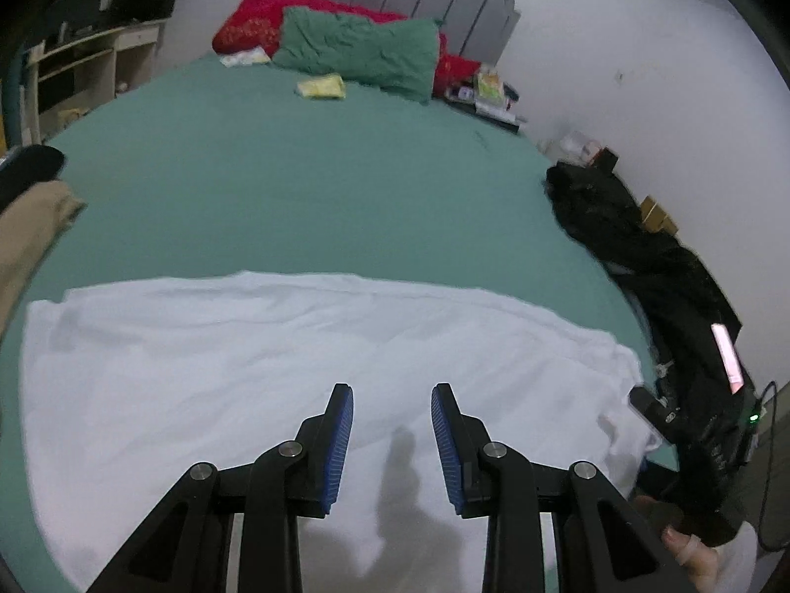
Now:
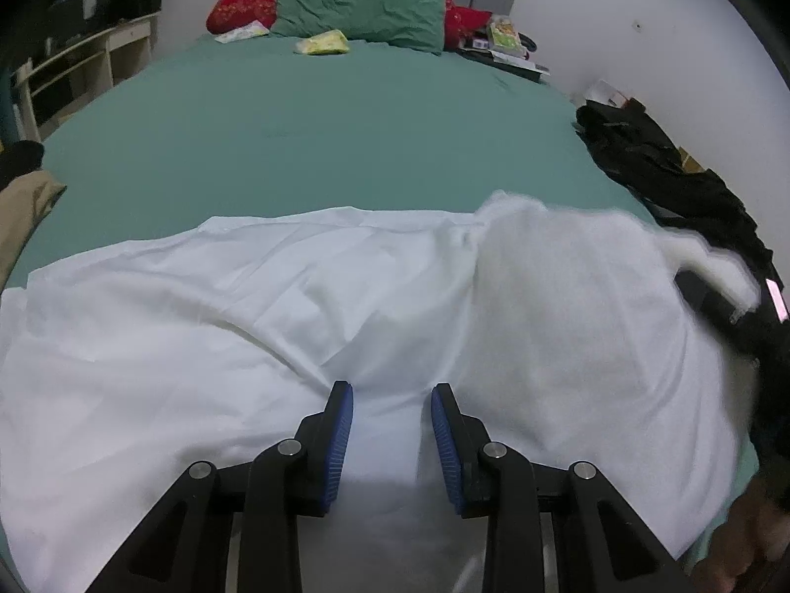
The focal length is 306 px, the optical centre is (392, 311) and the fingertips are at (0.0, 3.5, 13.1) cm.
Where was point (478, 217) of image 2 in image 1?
[461, 289]
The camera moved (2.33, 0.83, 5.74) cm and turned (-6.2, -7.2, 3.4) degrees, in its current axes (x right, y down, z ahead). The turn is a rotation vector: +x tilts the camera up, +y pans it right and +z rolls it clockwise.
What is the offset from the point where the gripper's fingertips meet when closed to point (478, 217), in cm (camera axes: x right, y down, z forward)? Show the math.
In image 1: (461, 289)
Lens distortion: too large to triangulate
Depth by eye ≈ 19.5 cm
Right of the camera ≈ 5.8 cm
Down from the camera ≈ -6.4 cm
From the fingertips = (right, down, depth) − fingertips = (5.8, -6.4, 19.5) − (0.0, 3.5, 13.1) = (5.8, -9.9, 6.4) cm
If I closed now, would that point be between the fingertips? no
